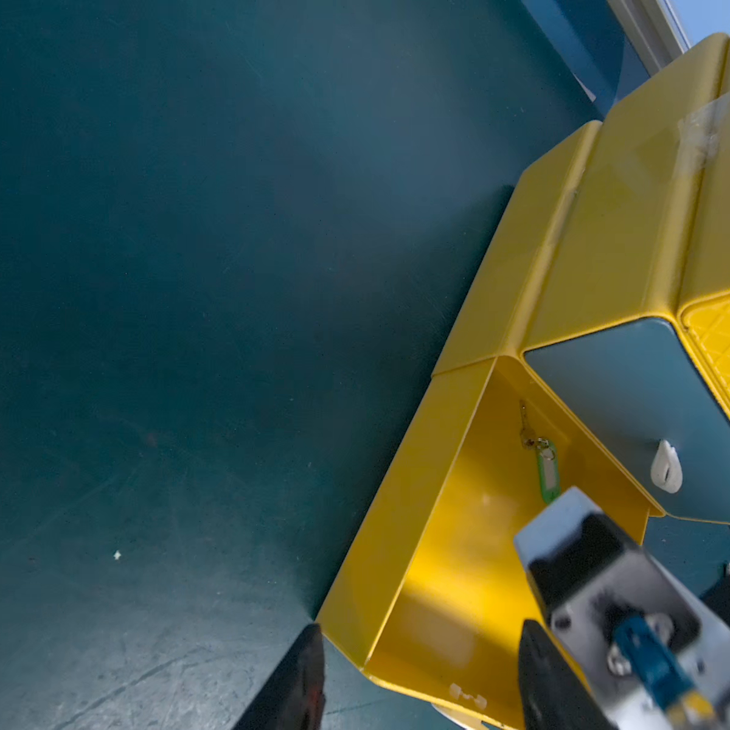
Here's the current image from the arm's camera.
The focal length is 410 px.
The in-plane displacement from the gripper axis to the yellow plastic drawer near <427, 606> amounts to 0.1 inches right and 5.2 inches down.
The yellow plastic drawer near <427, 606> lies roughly 6.5 inches from the fingertips.
